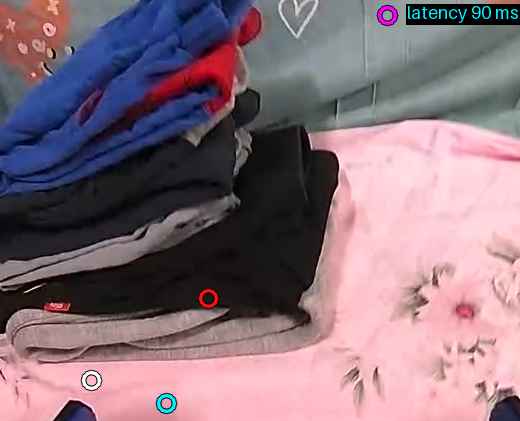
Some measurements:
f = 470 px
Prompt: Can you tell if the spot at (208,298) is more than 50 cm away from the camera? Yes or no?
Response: no

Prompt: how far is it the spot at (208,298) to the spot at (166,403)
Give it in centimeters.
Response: 8.2 cm

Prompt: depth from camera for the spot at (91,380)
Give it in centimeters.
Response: 32.6 cm

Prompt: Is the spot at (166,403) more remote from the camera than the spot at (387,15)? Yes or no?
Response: no

